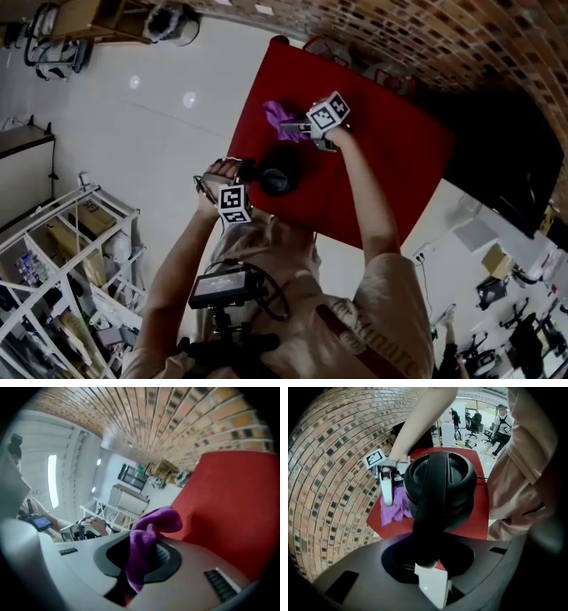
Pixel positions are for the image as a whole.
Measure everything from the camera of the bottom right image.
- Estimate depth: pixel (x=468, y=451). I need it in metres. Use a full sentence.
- From the lens, pixel (x=468, y=451) is about 0.443 m away.
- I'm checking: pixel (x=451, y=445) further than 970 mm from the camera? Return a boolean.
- true
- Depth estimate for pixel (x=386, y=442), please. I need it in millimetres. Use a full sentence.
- Measured from the camera, pixel (x=386, y=442) is 507 mm away.
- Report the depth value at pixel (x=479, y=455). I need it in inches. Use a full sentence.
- Pixel (x=479, y=455) is at a depth of 63.2 in.
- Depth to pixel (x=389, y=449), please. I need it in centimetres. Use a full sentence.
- The camera sees pixel (x=389, y=449) at a depth of 57.6 cm.
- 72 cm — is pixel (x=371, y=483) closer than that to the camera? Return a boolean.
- true
